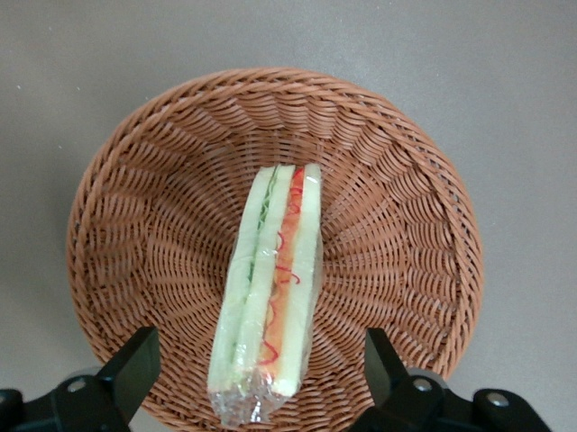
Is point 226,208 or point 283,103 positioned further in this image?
point 226,208

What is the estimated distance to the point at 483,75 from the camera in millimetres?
258

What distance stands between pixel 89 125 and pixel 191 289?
15.6 cm

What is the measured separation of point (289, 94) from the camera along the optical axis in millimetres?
219

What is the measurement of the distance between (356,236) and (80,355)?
0.931 feet

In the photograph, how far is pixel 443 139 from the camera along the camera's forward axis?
0.886ft

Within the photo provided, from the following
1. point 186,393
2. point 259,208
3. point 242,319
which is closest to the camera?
point 242,319

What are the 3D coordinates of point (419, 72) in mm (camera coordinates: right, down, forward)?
(96, -111, 259)

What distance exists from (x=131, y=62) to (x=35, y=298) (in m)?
0.229

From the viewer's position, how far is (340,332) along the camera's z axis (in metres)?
0.296

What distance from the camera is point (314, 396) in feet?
0.981

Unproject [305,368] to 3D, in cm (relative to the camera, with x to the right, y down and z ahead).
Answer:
(0.8, 8.3, 19.6)

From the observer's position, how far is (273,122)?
25.4cm

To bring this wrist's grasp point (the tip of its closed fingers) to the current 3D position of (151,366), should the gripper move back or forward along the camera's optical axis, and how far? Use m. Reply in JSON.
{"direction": "back", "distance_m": 0.024}

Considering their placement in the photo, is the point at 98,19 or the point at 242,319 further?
the point at 98,19

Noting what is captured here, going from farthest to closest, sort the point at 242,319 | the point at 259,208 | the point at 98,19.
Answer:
the point at 98,19 → the point at 259,208 → the point at 242,319

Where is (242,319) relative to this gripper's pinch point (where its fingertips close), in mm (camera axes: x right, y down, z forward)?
(-14, 1, 25)

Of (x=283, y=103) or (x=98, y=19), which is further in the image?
(x=98, y=19)

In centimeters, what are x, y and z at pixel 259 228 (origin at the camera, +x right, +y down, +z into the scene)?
(-2.0, 0.5, 21.8)

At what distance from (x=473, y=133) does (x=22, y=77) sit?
13.94 inches

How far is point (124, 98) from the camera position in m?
0.274

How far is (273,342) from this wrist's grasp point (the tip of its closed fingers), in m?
0.023

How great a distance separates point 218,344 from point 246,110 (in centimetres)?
15.0

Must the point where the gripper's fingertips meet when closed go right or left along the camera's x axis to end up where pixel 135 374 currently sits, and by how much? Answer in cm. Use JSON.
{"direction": "left", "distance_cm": 4.4}

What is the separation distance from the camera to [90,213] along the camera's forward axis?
0.793ft

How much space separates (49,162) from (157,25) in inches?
5.64

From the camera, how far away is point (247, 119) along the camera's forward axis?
0.248 metres
